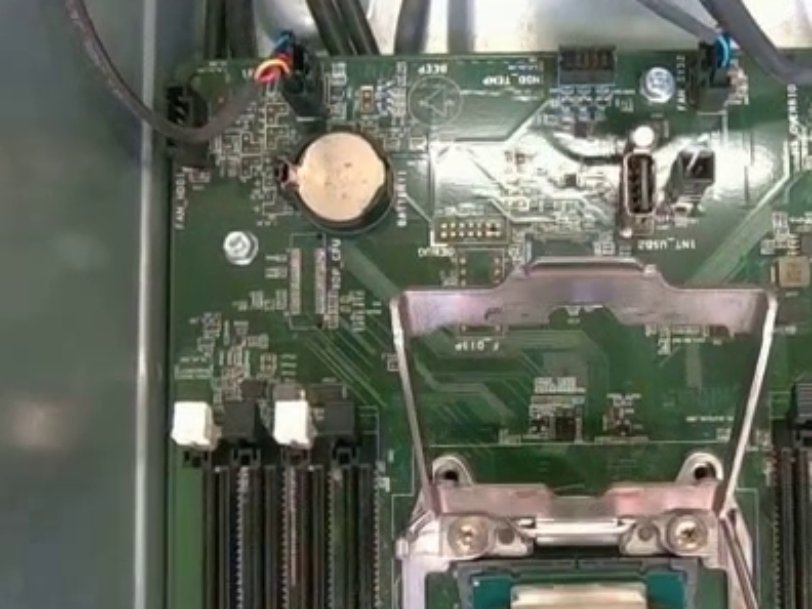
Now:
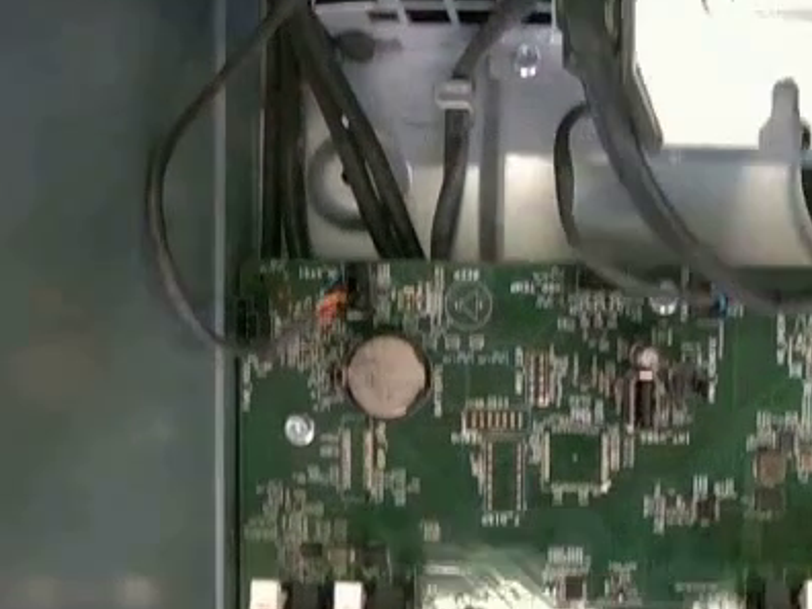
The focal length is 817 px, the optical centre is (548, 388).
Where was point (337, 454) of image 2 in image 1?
[285, 275]
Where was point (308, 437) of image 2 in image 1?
[251, 255]
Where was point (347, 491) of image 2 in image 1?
[296, 317]
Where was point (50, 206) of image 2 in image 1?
out of view
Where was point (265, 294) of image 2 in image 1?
[203, 96]
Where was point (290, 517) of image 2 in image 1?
[228, 352]
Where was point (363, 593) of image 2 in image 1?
[311, 412]
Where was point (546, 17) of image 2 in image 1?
out of view
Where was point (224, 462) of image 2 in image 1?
[151, 280]
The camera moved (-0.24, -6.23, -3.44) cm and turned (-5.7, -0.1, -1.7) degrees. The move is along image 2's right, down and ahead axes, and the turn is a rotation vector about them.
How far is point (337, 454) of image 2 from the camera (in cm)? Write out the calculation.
Match in image 1: (285, 275)
Lens distortion: small
Corrected for the turn = (285, 275) rotated by (5.7, 0.1, 1.7) degrees = (286, 183)
Disparity in y = 183 − 454 = -271 px
Pixels from centre = 183 − 388 = -205 px
Depth = (focal length × move down − pixels from centre × move ahead) / disparity = (817 × (-6.23) − (-205) × (-3.44)) / (-271) = (-5089.91 − 705.2) / (-271) = -5795.11 / (-271) = 21.4 cm
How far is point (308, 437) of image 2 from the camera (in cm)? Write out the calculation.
Match in image 1: (251, 255)
Lens distortion: small
Corrected for the turn = (251, 255) rotated by (5.7, 0.1, 1.7) degrees = (251, 161)
Disparity in y = 161 − 437 = -276 px
Pixels from centre = 161 − 388 = -227 px
Depth = (focal length × move down − pixels from centre × move ahead) / disparity = (817 × (-6.23) − (-227) × (-3.44)) / (-276) = (-5089.91 − 780.88) / (-276) = -5870.79 / (-276) = 21.3 cm
